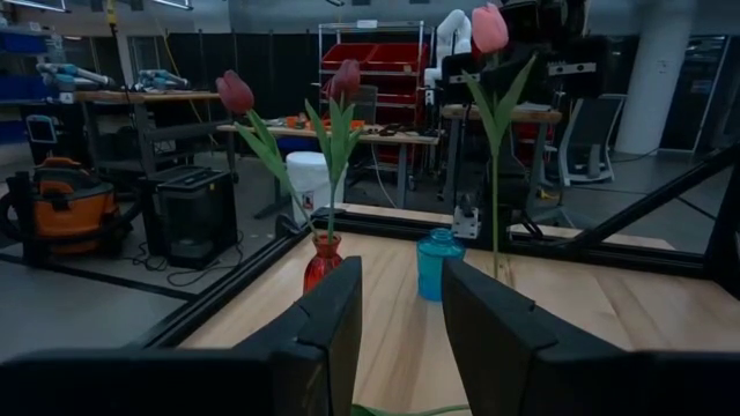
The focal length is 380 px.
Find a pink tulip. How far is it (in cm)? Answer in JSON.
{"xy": [489, 24], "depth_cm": 40.5}
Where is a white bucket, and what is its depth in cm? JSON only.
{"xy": [306, 162], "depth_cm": 260.3}
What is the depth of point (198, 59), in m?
4.588
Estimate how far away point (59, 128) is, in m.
3.077
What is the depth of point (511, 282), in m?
0.598
